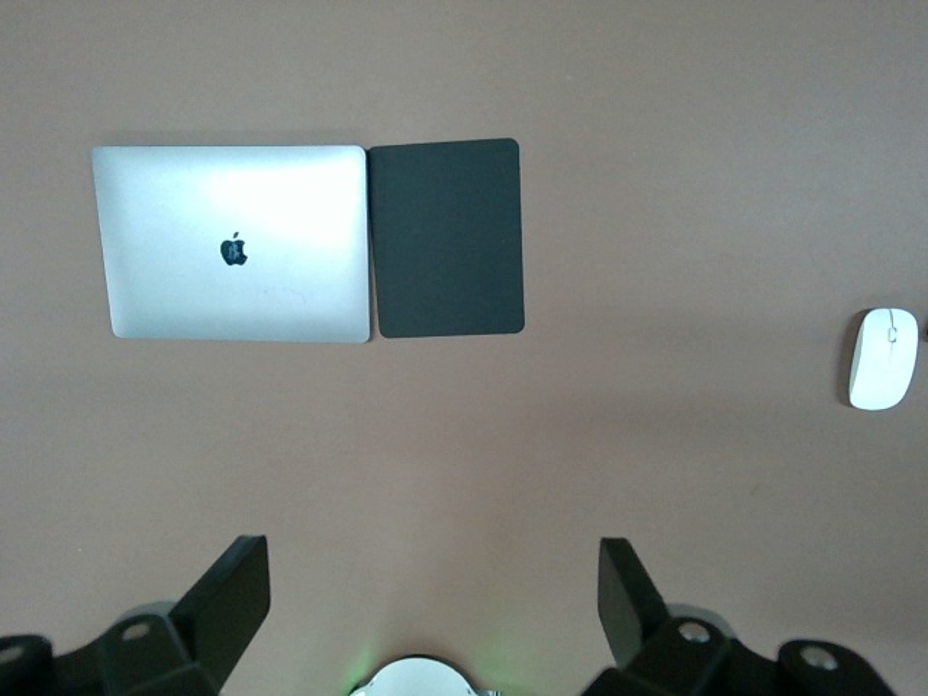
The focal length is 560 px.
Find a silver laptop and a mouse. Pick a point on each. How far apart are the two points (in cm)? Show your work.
Silver laptop: pixel (234, 242), depth ≈ 61.8 cm
Mouse: pixel (888, 340), depth ≈ 59.1 cm
Gap across the image ≈ 71.2 cm
Depth gap = 61.8 - 59.1 = 2.7 cm
Total distance = √(gap across the image² + depth gap²) = √(71.2² + 2.7²) = 71.3 cm
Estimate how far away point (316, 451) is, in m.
0.671
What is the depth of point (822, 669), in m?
0.092
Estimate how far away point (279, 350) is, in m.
0.648
